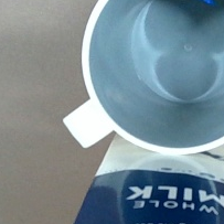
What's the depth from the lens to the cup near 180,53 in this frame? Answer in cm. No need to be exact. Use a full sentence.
The camera sees the cup near 180,53 at a depth of 27 centimetres.
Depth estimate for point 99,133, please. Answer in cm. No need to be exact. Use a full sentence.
From where the picture was taken, point 99,133 is about 21 centimetres away.
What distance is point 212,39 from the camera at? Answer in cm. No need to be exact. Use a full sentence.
The distance from the camera to point 212,39 is 26 centimetres.
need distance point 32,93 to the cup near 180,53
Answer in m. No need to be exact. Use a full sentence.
A straight line from point 32,93 to the cup near 180,53 would be 0.10 metres long.
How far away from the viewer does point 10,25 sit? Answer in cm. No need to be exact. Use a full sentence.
Point 10,25 has a depth from the camera of 29 centimetres.
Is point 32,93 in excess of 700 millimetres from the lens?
Nope
